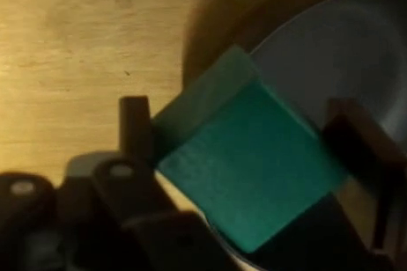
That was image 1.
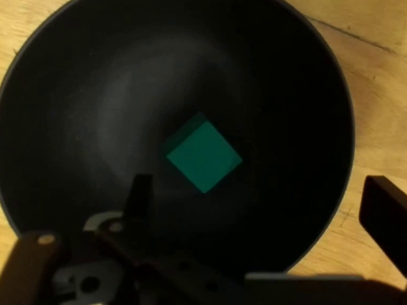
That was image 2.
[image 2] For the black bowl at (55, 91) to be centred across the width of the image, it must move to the right.
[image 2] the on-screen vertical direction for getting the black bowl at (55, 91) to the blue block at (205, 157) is down
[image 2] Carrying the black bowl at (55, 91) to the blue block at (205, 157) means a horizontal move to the right in the frame.
